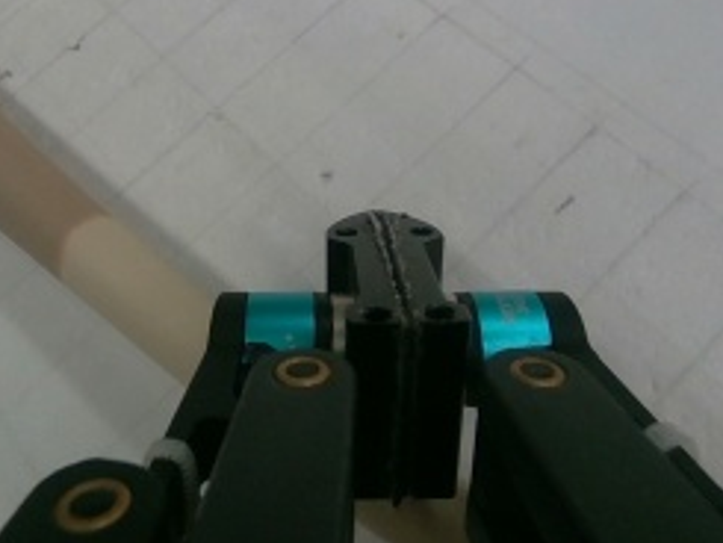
Seen from the camera, the spot at pixel (559, 299) lies at a depth of 8.0 centimetres.
The scene depth at the spot at pixel (60, 228) is 9.9 centimetres.
Of the spot at pixel (66, 225) and the spot at pixel (290, 216), the one in front from the camera's view is the spot at pixel (66, 225).
The spot at pixel (358, 151) is at a depth of 12.5 centimetres.
Straight-line distance, the spot at pixel (166, 337) to the spot at pixel (290, 216): 3.7 centimetres.
The camera is separated from the spot at pixel (166, 337) by 9.5 centimetres.
